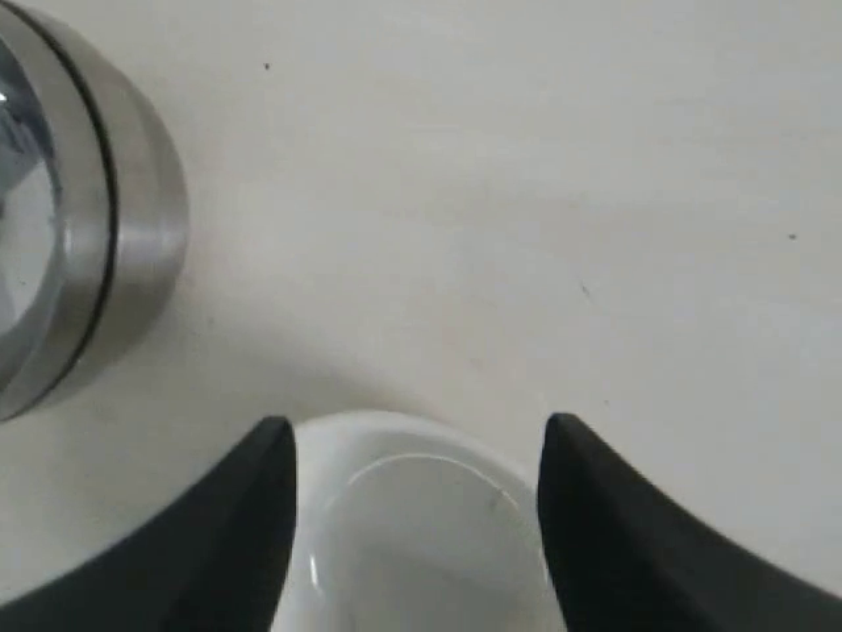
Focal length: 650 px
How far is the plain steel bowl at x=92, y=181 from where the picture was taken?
17.9 cm

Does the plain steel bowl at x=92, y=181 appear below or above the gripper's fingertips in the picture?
above

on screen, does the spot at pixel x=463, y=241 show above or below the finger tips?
above

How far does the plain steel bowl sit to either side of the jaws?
left: 8.8 cm

